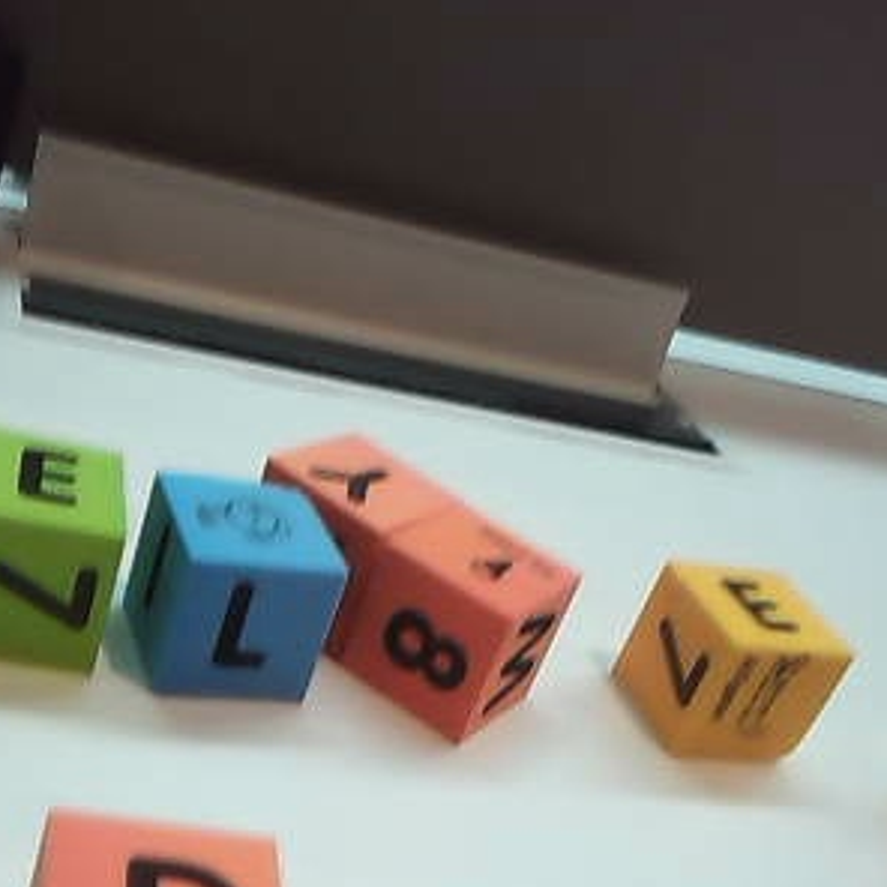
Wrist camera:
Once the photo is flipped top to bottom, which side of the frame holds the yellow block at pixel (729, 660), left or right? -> right
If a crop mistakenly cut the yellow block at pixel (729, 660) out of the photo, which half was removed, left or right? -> right
